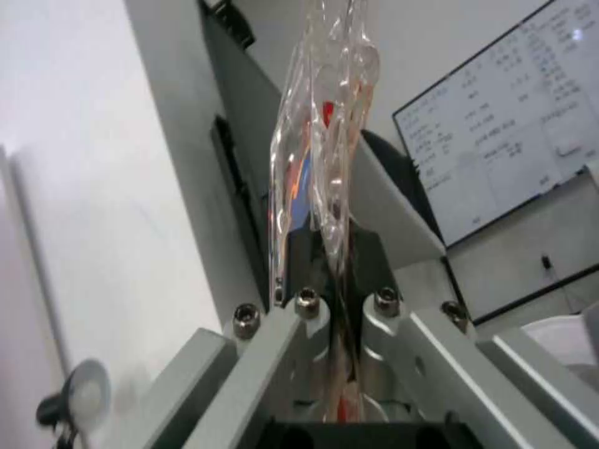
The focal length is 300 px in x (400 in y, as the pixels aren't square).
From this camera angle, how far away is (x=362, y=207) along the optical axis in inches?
68.86

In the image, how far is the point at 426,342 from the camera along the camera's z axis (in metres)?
0.07

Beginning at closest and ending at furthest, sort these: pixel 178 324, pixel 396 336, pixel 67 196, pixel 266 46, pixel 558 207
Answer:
pixel 396 336
pixel 178 324
pixel 67 196
pixel 558 207
pixel 266 46

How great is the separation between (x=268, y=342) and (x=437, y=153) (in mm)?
2894

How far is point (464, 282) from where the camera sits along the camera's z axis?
258.4cm

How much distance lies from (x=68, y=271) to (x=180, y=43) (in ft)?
2.28

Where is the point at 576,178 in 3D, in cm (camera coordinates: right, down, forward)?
(217.5, -27.5, 239.9)

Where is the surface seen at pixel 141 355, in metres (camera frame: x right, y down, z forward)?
(-0.456, 0.279, 0.861)

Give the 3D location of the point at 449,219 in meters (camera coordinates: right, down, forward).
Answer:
(1.284, -0.030, 2.640)

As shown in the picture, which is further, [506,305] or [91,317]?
[506,305]

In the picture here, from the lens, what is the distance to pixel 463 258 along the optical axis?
260.2 centimetres

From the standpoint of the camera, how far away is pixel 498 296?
252.1 cm

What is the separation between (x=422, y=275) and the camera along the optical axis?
104.38 inches

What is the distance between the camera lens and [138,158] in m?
0.88

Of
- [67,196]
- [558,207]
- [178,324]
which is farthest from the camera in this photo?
[558,207]

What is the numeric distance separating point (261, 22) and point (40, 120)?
2.55 metres

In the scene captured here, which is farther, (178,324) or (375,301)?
(178,324)

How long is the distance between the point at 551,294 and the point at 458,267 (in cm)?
67.0

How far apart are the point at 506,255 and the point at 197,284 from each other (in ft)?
8.58

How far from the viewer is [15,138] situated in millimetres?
1046

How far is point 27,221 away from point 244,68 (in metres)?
0.83

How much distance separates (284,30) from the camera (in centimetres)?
304.8
